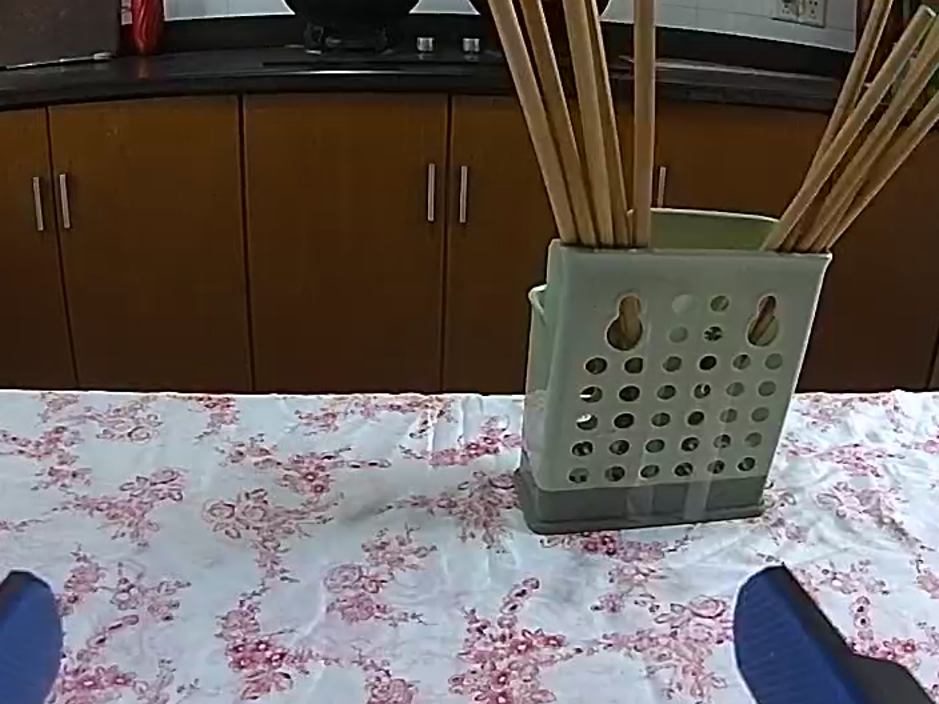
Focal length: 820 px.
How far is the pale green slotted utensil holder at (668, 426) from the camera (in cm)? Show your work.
Real size: about 14.9 cm
Edges: (661, 523), (684, 210)
Size in the image = sqrt((684 - 661)^2 + (523 - 210)^2) = 314 px
Depth = focal length * real size / size in the image = 820 * 14.9 / 314 = 38.9 cm
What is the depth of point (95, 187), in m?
1.420
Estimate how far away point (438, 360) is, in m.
1.575
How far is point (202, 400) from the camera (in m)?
0.489
